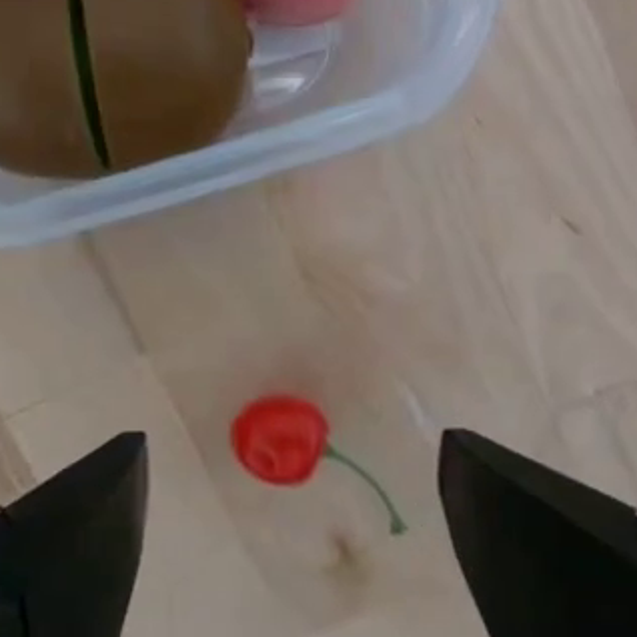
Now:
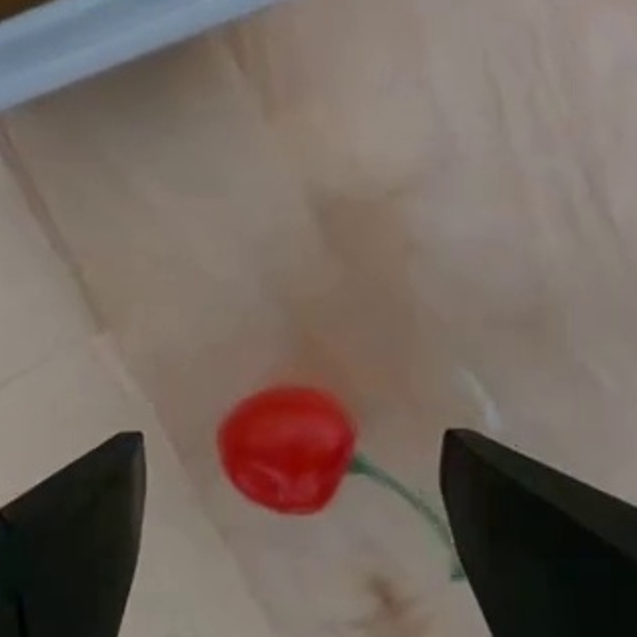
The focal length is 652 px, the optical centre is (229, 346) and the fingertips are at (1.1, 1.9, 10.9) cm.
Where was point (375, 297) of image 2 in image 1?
[342, 334]
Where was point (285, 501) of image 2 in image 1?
[277, 476]
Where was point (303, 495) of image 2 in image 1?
[290, 471]
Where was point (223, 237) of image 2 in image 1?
[237, 292]
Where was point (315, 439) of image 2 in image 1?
[301, 430]
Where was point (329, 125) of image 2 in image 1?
[319, 227]
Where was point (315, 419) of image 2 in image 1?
[301, 416]
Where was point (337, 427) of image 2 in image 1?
[317, 422]
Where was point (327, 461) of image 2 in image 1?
[308, 447]
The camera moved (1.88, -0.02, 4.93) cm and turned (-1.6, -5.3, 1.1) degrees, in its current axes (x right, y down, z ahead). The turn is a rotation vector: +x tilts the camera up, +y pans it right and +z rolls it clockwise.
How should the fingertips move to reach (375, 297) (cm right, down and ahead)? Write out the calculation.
Match in image 1: (342, 334)
Lens distortion: small
With the camera's turn undone = (342, 334) rotated by (1.6, 5.3, -1.1) degrees = (405, 313)
Parallax in x = 405 - 375 = 30 px
Pixels from centre = 405 - 229 = 176 px
Depth = (focal length * move right - pixels from centre * move ahead) / parallax = (652 * 1.88 - 176 * 4.93) / 30 = (1225.76 - 867.68) / 30 = 358.08 / 30 = 11.9 cm
Right of the camera = (x - centre x) * depth / focal length = (375 - 229) * 11.9 / 652 = 2.7 cm
Down from the camera = (y - centre y) * depth / focal length = (297 - 346) * 11.9 / 652 = -0.9 cm
Offset = (right, down, depth) - fingertips = (2.7, -0.9, 11.9) - (1.1, 1.9, 10.9) = (1.6, -2.8, 1.0) cm
Would closing now pinch that exact spot? no
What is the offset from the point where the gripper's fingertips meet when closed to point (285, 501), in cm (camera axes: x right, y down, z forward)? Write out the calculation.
Match in image 1: (277, 476)
Lens distortion: small
With the camera's turn undone = (277, 476) rotated by (1.6, 5.3, -1.1) degrees = (340, 457)
Parallax in x = 340 - 285 = 55 px
Pixels from centre = 340 - 229 = 111 px
Depth = (focal length * move right - pixels from centre * move ahead) / parallax = (652 * 1.88 - 111 * 4.93) / 55 = (1225.76 - 547.23) / 55 = 678.53 / 55 = 12.3 cm
Right of the camera = (x - centre x) * depth / focal length = (285 - 229) * 12.3 / 652 = 1.1 cm
Down from the camera = (y - centre y) * depth / focal length = (501 - 346) * 12.3 / 652 = 2.9 cm
Offset = (right, down, depth) - fingertips = (1.1, 2.9, 12.3) - (1.1, 1.9, 10.9) = (0.0, 1.0, 1.4) cm
Would closing now pinch that exact spot? maybe
